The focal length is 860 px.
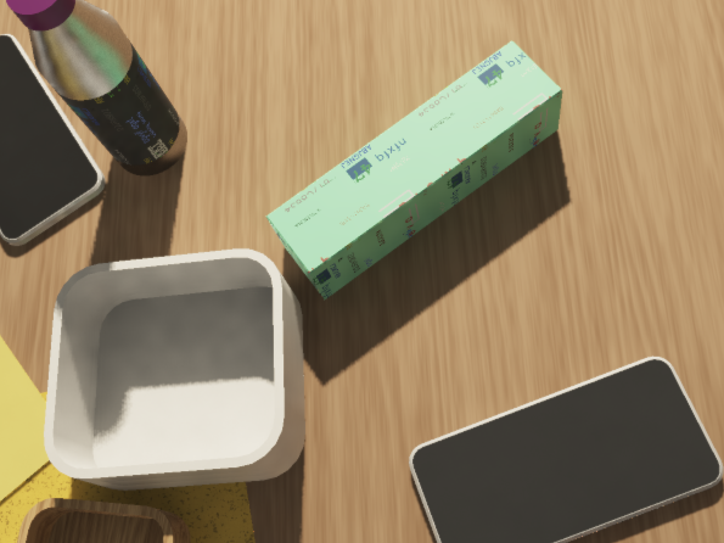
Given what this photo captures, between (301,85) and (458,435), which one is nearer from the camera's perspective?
(458,435)

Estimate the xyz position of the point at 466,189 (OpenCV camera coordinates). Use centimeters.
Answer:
(6.1, -4.8, 50.5)

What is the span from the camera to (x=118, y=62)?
46.2 cm

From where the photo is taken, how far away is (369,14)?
0.57 metres

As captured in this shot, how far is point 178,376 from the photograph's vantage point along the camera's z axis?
49.8cm

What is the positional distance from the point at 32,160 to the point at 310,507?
290 mm

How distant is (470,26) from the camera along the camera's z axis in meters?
0.56

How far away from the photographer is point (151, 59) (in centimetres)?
58.6

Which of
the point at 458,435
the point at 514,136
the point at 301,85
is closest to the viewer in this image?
the point at 458,435

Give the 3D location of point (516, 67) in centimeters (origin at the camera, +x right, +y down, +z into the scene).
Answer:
(8.8, -11.5, 48.9)

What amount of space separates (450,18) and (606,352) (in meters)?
0.24

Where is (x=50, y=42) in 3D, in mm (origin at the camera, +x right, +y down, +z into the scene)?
(-157, -116, 437)

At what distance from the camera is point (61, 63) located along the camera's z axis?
0.45 meters

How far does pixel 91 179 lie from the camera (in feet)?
1.80

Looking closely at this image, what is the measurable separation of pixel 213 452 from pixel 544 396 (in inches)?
7.27

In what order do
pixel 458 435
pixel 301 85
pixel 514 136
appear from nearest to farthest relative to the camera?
pixel 458 435 < pixel 514 136 < pixel 301 85

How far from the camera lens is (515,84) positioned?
486 mm

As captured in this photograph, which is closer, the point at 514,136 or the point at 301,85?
the point at 514,136

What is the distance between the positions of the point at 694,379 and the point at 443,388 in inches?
5.23

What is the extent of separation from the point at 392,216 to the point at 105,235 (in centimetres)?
19.2

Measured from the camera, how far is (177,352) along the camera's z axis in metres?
0.50

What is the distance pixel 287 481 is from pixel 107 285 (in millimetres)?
152

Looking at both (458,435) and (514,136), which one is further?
(514,136)
